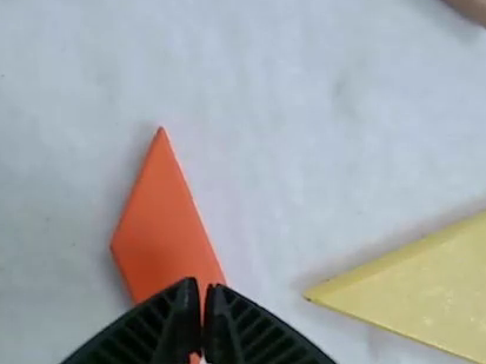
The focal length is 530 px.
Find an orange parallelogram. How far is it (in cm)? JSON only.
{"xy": [162, 238], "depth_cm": 15.3}
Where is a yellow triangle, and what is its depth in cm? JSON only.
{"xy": [478, 278], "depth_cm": 16.1}
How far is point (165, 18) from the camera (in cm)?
15.0
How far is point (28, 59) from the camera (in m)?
0.15
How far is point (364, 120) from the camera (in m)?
0.16
